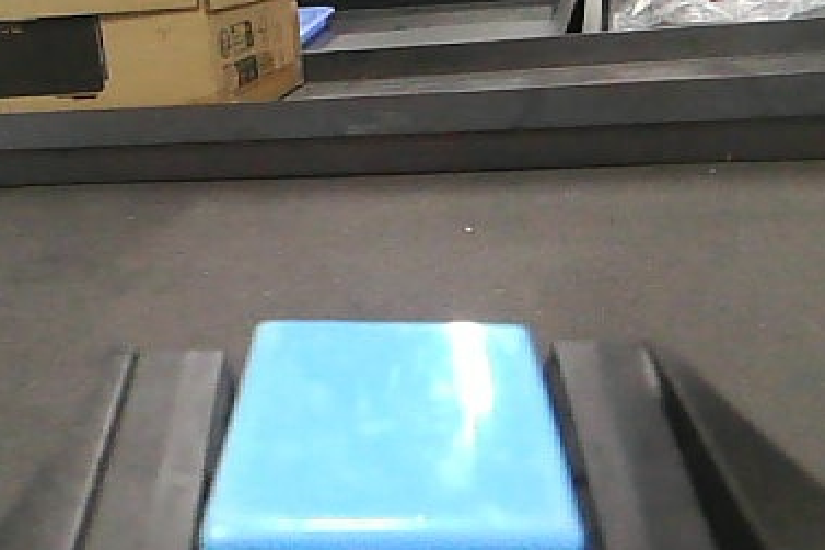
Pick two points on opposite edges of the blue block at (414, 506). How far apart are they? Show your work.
True span ~ 3.0 cm
Edges: (206, 506), (583, 506)
Apparent span = 583 - 206 = 377 px
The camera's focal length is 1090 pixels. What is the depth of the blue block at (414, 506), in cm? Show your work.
Depth = focal length * true span / apparent span = 1090 * 3.0 / 377 = 8.7 cm
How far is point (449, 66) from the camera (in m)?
1.183
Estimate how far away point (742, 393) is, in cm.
60.9
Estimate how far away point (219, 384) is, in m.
0.104
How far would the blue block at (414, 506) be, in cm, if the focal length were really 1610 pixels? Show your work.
Depth = focal length * true span / apparent span = 1610 * 3.0 / 377 = 12.8 cm
